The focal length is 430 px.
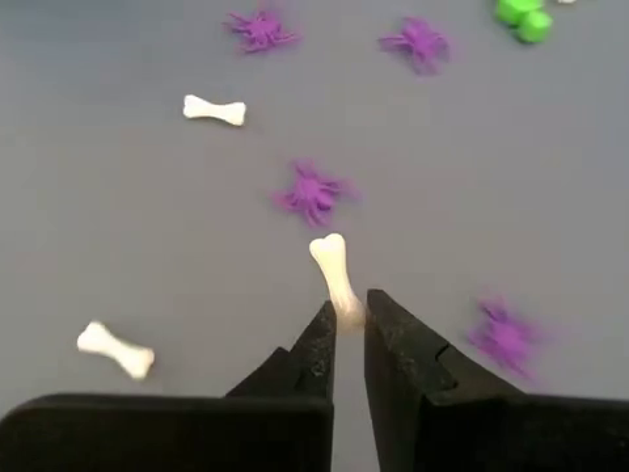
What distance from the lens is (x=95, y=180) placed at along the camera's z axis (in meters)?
0.158

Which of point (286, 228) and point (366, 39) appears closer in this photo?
point (286, 228)

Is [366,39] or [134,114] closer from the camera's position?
[134,114]

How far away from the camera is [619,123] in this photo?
20.5cm

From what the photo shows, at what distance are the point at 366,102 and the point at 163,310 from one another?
0.122 m

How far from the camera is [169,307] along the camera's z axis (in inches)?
5.69

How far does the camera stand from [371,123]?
0.609 feet

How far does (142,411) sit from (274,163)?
0.473 ft

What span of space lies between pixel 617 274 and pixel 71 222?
0.213 m

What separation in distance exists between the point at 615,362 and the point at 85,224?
0.661 feet

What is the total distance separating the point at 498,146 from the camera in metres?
0.191

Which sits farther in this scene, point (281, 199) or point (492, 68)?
point (492, 68)

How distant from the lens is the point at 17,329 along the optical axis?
0.442 ft

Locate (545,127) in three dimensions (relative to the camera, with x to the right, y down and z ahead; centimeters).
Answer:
(10.5, -4.9, 19.8)

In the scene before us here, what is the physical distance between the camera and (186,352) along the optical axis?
140 millimetres

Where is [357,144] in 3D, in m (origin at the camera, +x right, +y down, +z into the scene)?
(0.018, -0.038, 0.181)

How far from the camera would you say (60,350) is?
134 mm

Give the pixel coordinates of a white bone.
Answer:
(333, 273)
